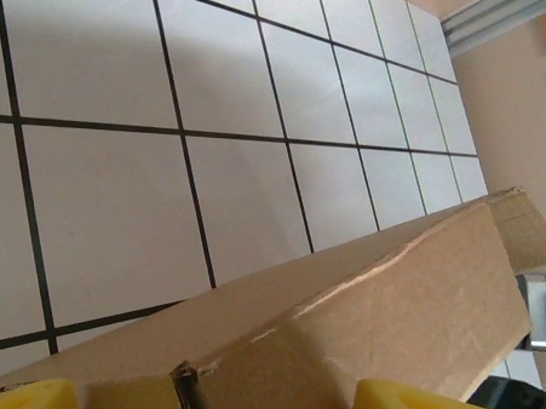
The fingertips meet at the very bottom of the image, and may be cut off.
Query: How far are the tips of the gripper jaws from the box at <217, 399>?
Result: Around 2 centimetres to the box at <217, 399>.
